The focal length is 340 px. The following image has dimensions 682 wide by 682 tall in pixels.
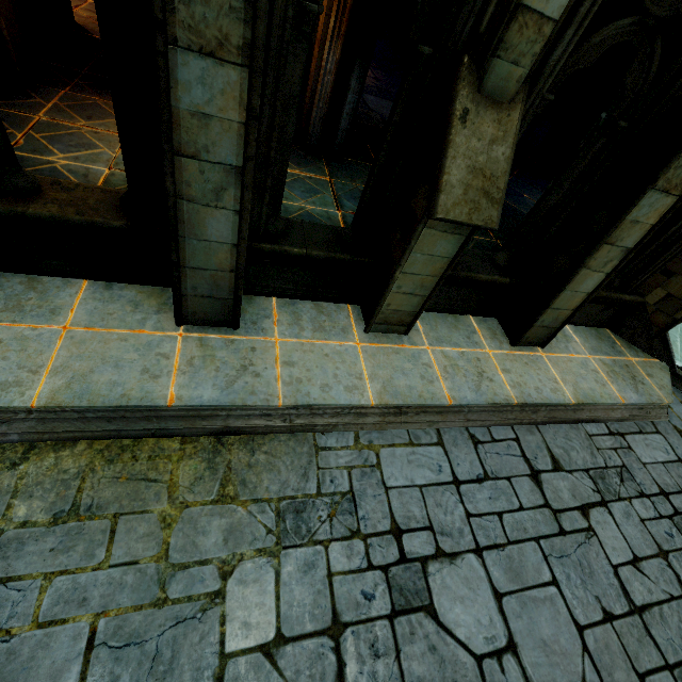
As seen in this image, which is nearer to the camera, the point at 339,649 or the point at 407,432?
the point at 339,649

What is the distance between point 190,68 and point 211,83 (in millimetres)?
155

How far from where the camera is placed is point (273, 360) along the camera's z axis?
13.6 ft

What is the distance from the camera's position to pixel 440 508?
3865 millimetres

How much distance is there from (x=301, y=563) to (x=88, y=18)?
1195 cm

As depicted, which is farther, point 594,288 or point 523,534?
point 594,288

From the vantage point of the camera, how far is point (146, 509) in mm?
3084

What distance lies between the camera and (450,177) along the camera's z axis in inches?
127

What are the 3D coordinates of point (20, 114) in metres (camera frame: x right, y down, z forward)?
(-4.57, -3.23, 4.86)

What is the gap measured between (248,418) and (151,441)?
97 cm

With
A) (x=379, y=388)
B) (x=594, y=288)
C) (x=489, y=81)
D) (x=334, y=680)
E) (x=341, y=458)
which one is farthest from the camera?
(x=594, y=288)

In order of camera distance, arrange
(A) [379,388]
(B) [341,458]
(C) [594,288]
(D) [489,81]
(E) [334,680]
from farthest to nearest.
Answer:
(C) [594,288], (A) [379,388], (B) [341,458], (D) [489,81], (E) [334,680]

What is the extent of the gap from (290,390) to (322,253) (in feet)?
5.79

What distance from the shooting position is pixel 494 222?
3486 mm

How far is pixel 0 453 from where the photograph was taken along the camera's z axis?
3.03 meters

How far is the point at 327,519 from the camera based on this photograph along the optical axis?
11.4 feet

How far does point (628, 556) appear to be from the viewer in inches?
164

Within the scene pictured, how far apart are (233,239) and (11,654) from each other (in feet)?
11.7

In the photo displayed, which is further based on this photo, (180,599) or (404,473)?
(404,473)

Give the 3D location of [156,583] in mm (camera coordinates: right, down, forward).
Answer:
(-1512, 1983, 2789)

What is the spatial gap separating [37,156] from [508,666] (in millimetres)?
7741

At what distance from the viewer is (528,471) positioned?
454cm

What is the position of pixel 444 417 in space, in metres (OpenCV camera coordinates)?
(1.41, 1.03, 4.61)
